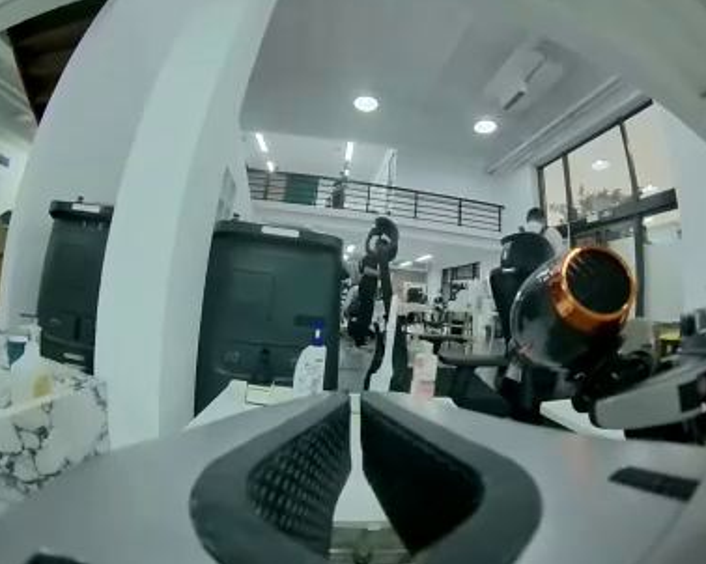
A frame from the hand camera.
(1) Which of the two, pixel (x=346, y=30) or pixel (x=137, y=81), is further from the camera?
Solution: pixel (x=346, y=30)
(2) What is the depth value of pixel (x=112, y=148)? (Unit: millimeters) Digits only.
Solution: 1086
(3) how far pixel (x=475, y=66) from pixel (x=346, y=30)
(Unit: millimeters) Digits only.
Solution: 2536
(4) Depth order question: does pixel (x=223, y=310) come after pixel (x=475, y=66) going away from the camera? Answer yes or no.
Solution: No.
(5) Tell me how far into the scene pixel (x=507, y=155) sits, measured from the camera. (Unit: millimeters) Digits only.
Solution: 6423
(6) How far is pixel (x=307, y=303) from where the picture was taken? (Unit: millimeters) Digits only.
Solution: 1048
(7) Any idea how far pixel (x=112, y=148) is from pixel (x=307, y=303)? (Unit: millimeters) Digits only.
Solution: 1296
